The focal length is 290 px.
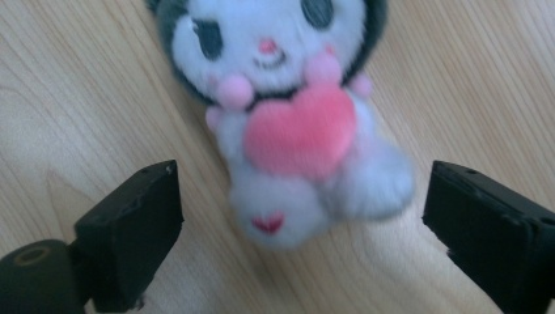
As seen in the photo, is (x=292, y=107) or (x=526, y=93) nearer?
(x=292, y=107)

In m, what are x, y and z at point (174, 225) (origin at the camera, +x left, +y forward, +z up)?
(0.031, 0.087, -0.021)

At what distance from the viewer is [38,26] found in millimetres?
121

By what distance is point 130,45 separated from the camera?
122 millimetres

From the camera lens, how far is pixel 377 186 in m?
0.071

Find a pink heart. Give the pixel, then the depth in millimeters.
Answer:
[301,131], 74 millimeters

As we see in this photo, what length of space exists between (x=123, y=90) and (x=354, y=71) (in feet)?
0.317

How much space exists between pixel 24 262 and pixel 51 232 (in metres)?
0.081

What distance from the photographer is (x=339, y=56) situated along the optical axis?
8.2cm

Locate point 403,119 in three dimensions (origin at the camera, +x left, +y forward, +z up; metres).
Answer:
(-0.056, 0.125, 0.016)

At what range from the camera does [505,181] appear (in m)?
0.126

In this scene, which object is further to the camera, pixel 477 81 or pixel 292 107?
pixel 477 81

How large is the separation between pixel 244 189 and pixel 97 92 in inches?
3.50

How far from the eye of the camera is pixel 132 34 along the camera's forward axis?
122 mm

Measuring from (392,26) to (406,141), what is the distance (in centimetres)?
5.2

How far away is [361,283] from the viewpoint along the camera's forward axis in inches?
4.84

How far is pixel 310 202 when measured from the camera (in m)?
0.076

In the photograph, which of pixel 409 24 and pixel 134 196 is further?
pixel 409 24
